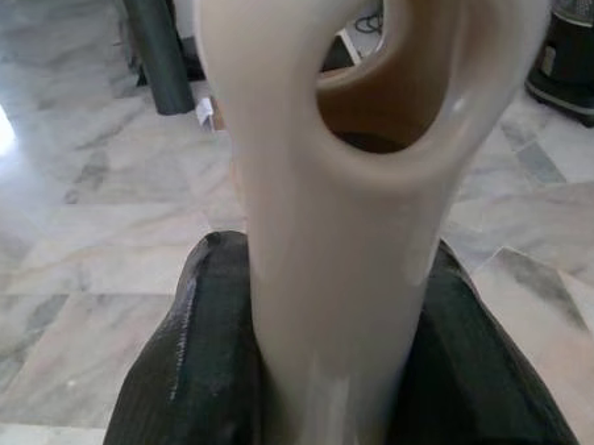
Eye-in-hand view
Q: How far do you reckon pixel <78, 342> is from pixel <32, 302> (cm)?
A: 18.0 cm.
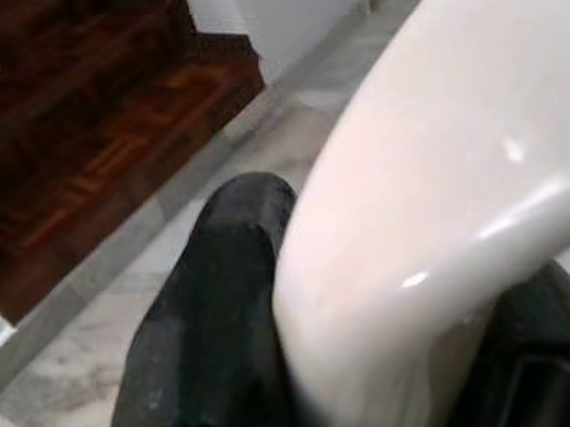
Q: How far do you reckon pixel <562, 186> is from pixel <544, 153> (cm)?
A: 0.4 cm.
